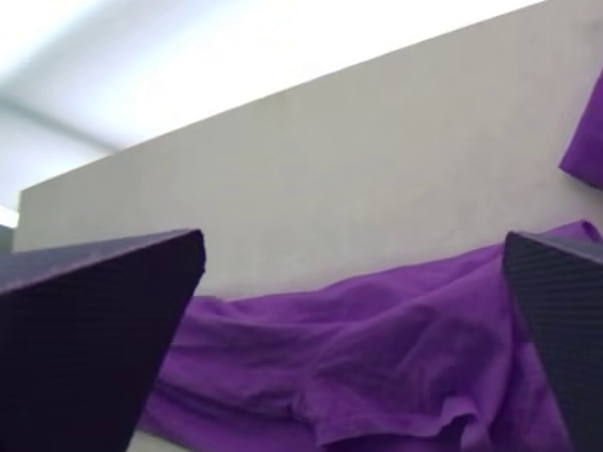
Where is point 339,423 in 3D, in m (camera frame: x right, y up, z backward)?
(0.024, -0.146, -0.348)

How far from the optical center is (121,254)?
0.259 feet

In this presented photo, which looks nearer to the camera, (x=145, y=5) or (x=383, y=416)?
(x=383, y=416)

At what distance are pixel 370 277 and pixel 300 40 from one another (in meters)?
0.304

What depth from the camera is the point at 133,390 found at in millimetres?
85

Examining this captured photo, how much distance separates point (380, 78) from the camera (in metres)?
0.411

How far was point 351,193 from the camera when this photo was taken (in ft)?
1.344

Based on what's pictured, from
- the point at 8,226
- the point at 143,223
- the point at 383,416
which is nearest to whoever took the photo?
the point at 383,416

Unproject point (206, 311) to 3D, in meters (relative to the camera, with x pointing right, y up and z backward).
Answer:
(-0.085, -0.079, -0.445)

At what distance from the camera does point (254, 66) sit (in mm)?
587

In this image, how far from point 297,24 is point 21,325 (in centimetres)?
50.5

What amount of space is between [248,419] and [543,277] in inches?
14.94

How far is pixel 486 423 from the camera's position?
0.941ft

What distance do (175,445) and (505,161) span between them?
0.413m

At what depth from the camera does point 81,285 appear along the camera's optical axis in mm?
69

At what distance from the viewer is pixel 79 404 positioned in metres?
0.070

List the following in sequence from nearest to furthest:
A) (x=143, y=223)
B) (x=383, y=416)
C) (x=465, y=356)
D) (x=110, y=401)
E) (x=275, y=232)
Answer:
(x=110, y=401) < (x=465, y=356) < (x=383, y=416) < (x=275, y=232) < (x=143, y=223)

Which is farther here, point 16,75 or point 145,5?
point 16,75

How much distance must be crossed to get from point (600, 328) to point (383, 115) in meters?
0.350

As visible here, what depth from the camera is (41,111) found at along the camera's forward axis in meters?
0.681

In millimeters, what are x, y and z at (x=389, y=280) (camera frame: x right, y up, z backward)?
(61, -40, -355)

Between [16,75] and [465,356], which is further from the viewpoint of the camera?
[16,75]

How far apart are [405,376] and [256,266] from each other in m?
0.180
